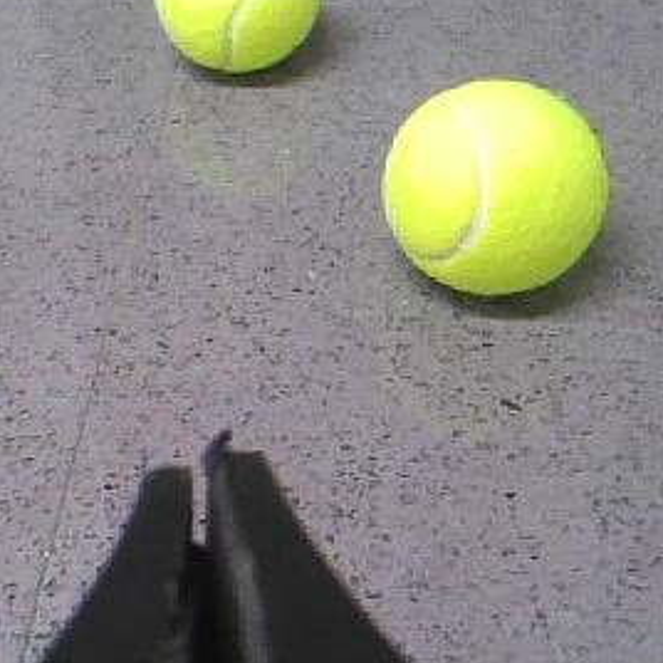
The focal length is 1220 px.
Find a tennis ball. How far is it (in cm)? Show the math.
Position in the image: (498, 179)
Edges: (384, 186), (609, 186)
Apparent size = 609 - 384 = 225 px
Real size ~ 6.6 cm
Distance from the camera = focal length * real size / apparent size = 1220 * 6.6 / 225 = 35.8 cm
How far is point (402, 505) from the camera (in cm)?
32.2
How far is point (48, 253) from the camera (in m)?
0.417
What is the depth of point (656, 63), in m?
0.495
